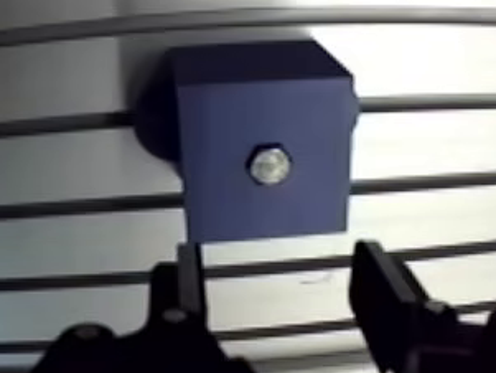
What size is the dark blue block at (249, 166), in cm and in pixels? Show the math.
True span ~ 9.3 cm
Opposite edges: (240, 43), (255, 238)
Apparent span = sqrt((255 - 240)**2 + (238 - 43)**2) = 196 px
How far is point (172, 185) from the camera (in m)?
0.350
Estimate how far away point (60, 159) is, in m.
0.342
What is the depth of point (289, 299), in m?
0.388
